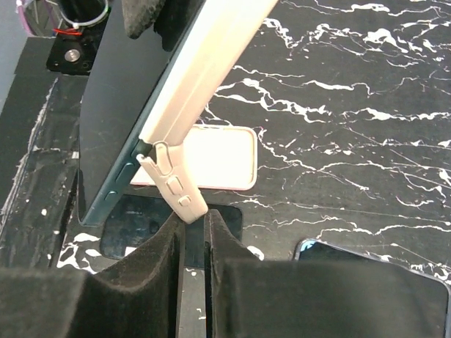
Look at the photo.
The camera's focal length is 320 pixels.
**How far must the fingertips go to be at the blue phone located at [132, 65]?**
8.0 centimetres.

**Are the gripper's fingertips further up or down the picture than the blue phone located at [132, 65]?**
Down.

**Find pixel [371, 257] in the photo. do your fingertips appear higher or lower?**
Higher.

